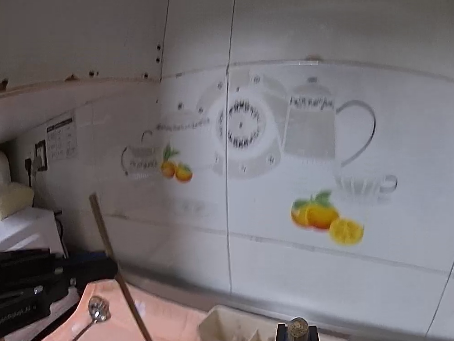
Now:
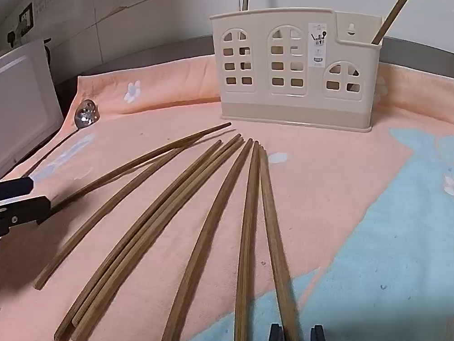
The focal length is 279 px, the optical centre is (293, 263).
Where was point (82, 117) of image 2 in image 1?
[95, 312]
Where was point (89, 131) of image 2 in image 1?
[103, 335]
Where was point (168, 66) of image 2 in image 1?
[168, 306]
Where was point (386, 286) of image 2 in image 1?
out of view
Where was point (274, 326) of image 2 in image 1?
out of view
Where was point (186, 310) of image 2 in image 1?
out of view
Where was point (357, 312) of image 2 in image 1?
out of view
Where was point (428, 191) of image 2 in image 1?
out of view
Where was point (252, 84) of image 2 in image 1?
out of view
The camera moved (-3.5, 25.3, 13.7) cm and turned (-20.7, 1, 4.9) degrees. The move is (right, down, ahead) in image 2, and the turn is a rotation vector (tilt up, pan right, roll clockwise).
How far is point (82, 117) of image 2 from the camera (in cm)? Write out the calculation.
In image 1: (95, 312)
Lens distortion: too large to triangulate
Depth by eye ≈ 37.8 cm
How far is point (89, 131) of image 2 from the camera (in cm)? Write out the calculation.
In image 1: (103, 335)
Lens distortion: too large to triangulate
Depth by eye ≈ 36.6 cm
